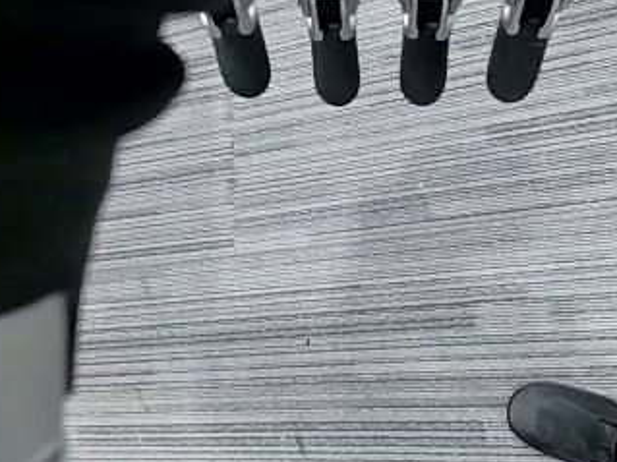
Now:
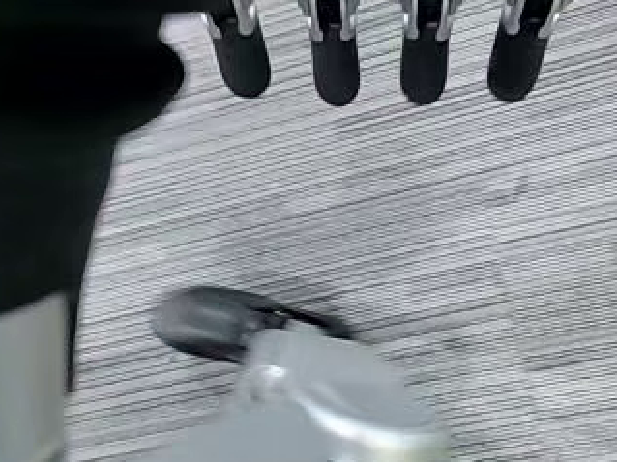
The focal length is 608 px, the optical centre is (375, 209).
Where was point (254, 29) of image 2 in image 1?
on the gripper
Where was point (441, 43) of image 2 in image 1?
on the gripper
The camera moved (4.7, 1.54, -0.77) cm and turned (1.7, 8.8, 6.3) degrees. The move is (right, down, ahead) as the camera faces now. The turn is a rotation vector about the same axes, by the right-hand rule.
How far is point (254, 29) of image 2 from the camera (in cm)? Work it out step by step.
Same point in image 1: it moves with the camera, so can't triangulate
Estimated depth ≈ 16.3 cm
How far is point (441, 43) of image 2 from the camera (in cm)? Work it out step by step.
Same point in image 1: it moves with the camera, so can't triangulate
Estimated depth ≈ 17.8 cm
